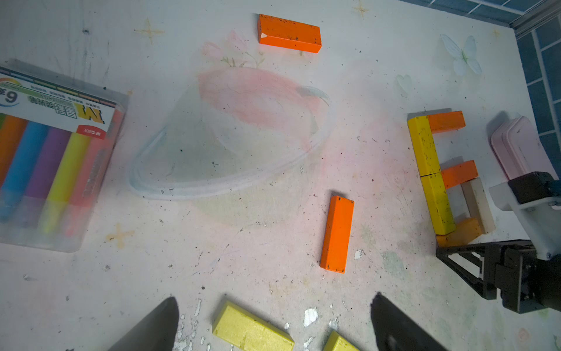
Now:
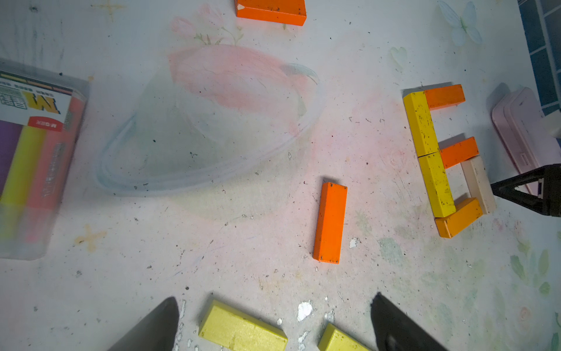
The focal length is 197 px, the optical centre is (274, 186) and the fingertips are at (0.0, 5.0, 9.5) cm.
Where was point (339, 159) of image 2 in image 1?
[347, 175]
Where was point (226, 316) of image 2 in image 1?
[238, 316]
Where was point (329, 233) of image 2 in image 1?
[336, 243]
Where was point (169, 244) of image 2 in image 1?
[189, 246]
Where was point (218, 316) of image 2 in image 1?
[231, 316]
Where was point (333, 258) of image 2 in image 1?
[339, 267]
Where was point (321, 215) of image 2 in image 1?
[329, 226]
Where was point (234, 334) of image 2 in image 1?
[245, 334]
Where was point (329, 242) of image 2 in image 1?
[335, 252]
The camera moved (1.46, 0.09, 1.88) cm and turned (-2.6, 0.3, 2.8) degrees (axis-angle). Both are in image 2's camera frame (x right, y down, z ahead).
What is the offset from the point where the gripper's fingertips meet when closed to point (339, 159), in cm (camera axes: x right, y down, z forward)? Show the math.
Same point in image 1: (347, 175)
Lens distortion: small
Corrected for the turn = (347, 175) rotated by (2.6, -0.3, -2.8) degrees = (345, 162)
Parallax in x = 345 - 339 = 6 px, too small to triangulate
Depth: about 26.2 cm
Right of the camera: about 8.7 cm
Down from the camera: about -3.3 cm
From the fingertips = (right, down, depth) - fingertips = (8.7, -3.3, 26.2) - (0.0, 5.0, 9.5) = (8.7, -8.3, 16.7) cm
Between the fingers? no
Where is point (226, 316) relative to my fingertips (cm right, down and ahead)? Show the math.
Same point in image 1: (238, 316)
Lens distortion: small
Corrected for the turn = (238, 316) rotated by (2.6, -0.3, -2.8) degrees = (244, 305)
Parallax in x = 244 - 226 = 18 px
Pixels from centre = 244 - 274 = -30 px
Depth = (focal length * move right - pixels from centre * move ahead) / parallax = (197 * 1.46 - (-30) * 1.88) / 18 = (287.62 - (-56.4)) / 18 = 344.02 / 18 = 19.1 cm
Right of the camera: about -4.7 cm
Down from the camera: about 11.7 cm
From the fingertips = (right, down, depth) - fingertips = (-4.7, 11.7, 19.1) - (0.0, 5.0, 9.5) = (-4.7, 6.7, 9.6) cm
Between the fingers? no
